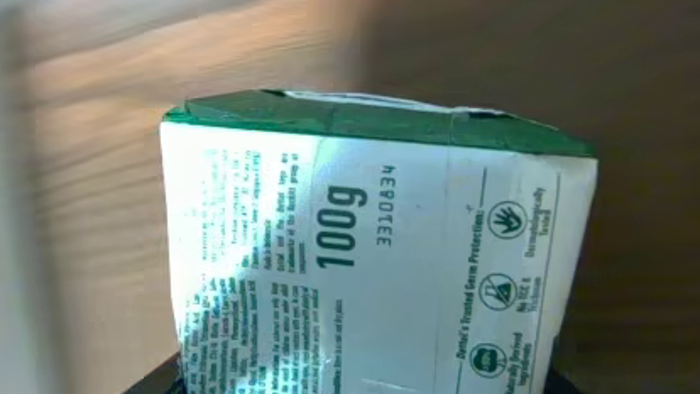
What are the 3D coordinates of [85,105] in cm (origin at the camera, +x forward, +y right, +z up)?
(17.3, -8.4, 2.9)

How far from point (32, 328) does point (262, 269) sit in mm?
164

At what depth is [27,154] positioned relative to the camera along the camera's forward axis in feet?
0.640

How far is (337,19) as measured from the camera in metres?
0.118

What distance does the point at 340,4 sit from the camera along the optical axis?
0.384ft

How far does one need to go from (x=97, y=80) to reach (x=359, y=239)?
134 mm

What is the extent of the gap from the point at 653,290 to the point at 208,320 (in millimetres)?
71

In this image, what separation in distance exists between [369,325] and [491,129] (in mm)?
30

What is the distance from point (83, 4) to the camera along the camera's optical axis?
0.168m

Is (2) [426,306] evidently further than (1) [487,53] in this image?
No

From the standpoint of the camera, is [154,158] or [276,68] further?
[154,158]

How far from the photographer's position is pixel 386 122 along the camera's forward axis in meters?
0.071

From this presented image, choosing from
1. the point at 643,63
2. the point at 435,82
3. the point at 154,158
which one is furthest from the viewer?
the point at 154,158

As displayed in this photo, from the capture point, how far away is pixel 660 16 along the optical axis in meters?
0.085

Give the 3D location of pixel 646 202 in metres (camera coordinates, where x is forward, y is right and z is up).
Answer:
(0.089, 0.049, -0.001)

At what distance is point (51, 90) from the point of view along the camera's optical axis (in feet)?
0.600

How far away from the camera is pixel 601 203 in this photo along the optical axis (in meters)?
0.093

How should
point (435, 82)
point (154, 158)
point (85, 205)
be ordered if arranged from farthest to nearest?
point (85, 205)
point (154, 158)
point (435, 82)

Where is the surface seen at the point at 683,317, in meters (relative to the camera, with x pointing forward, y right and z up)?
(0.088, 0.054, -0.019)

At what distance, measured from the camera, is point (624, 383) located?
9.4 cm

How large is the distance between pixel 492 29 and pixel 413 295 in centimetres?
5.6

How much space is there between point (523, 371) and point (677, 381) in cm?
4.0

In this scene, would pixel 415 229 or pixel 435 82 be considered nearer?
pixel 415 229
